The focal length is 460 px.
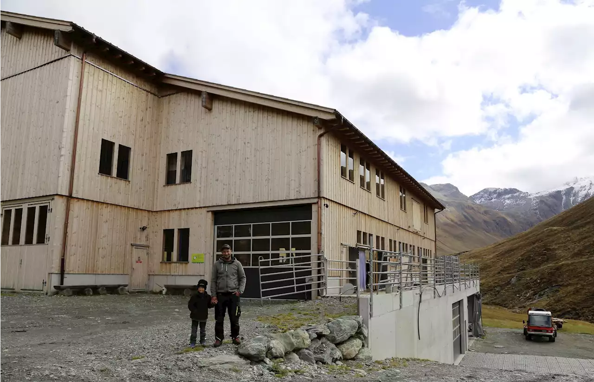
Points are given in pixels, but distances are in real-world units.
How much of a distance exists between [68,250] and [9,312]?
476cm

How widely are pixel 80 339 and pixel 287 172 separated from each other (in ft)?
33.8

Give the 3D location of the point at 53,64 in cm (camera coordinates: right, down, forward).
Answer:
(-946, -489, 1803)

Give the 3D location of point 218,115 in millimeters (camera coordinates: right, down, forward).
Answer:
(-3331, -3174, 19688)

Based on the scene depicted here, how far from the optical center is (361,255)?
1917cm

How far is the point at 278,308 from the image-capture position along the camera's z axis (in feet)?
45.5

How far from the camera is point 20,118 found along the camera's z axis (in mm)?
18750

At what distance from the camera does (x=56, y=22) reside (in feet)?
56.6

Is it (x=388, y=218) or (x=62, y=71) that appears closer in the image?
(x=62, y=71)

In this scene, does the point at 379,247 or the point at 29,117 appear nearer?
the point at 29,117

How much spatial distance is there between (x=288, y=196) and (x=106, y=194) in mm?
7262

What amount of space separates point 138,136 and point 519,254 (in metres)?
66.3

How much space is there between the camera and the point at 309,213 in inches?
675

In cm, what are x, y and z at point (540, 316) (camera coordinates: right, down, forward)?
(1625, 833, 3097)

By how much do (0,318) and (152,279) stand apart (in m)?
9.03

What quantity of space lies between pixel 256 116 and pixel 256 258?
5.65 m

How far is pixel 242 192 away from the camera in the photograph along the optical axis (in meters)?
18.5

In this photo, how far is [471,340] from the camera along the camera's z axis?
98.6 ft

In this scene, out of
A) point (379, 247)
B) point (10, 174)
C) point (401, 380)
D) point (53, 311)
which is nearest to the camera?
point (401, 380)

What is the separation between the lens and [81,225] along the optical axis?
17.2 m

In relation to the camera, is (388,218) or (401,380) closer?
(401,380)

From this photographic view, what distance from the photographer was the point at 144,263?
65.0 feet

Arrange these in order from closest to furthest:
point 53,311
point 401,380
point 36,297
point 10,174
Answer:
point 401,380, point 53,311, point 36,297, point 10,174
